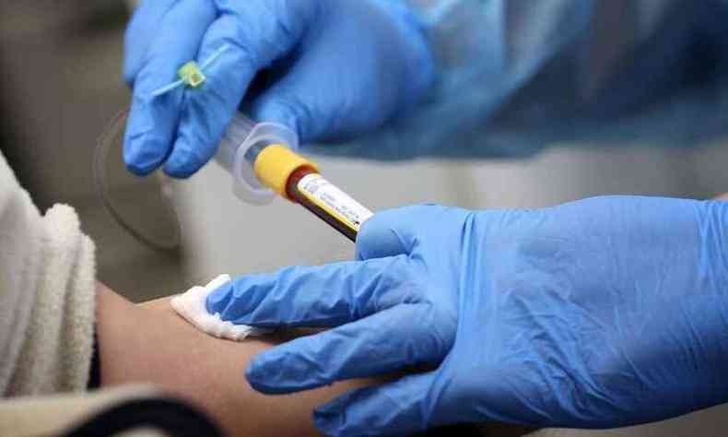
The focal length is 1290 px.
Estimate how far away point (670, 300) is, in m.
0.445
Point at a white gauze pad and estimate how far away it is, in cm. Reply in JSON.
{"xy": [208, 320], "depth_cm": 46.3}
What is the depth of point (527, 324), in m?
0.447
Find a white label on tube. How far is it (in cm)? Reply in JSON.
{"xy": [334, 201], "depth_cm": 48.9}
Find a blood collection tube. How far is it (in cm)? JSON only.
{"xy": [310, 189], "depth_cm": 49.7}
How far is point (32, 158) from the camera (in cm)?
72.4
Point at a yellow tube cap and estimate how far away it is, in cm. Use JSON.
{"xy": [279, 167], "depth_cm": 51.0}
